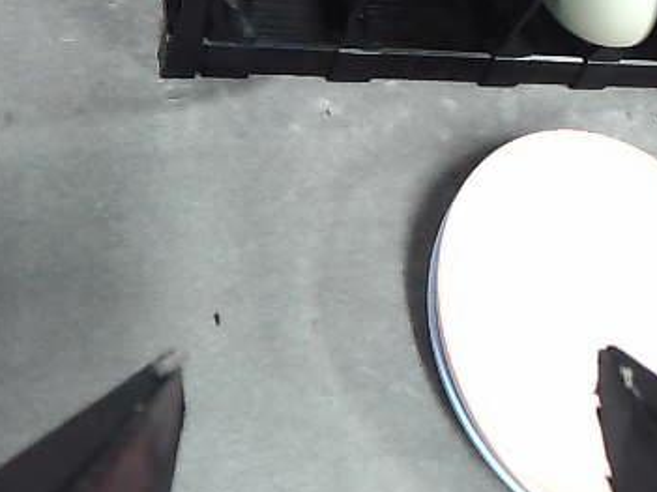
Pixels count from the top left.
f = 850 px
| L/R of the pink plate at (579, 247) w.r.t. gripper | Right. |
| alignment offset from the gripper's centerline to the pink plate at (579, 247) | 3.9 inches to the right and 4.9 inches down. |
